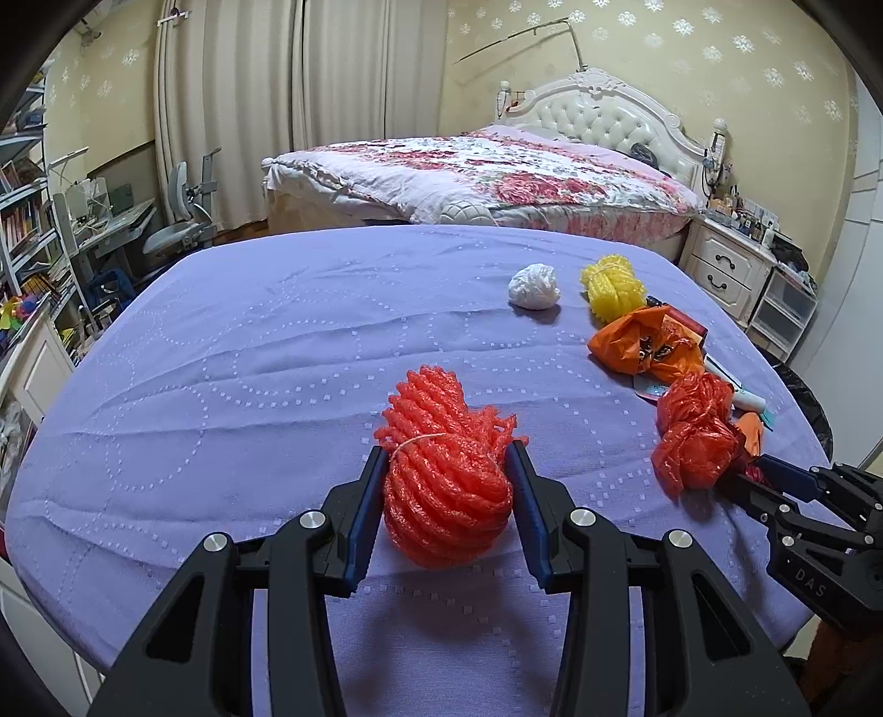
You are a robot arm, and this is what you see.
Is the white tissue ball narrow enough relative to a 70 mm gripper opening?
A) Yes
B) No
A
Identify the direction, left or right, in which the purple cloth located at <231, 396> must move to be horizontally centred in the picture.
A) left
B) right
B
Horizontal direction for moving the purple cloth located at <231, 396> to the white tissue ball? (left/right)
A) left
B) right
B
